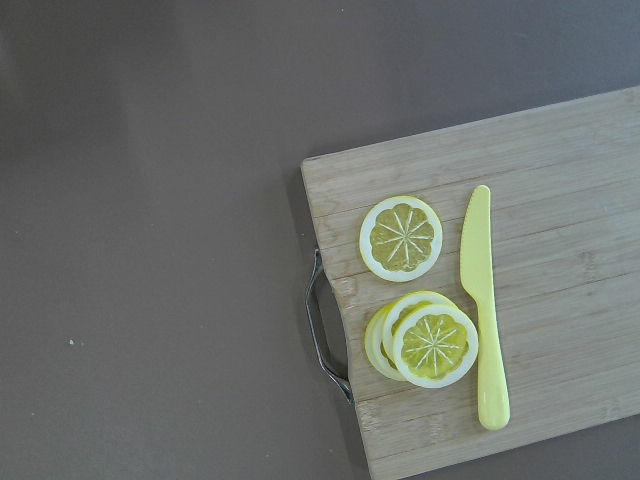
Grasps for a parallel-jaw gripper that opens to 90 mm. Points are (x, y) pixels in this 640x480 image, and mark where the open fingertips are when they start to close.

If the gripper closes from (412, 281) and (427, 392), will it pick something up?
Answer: Yes

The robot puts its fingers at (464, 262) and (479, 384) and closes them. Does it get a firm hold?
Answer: No

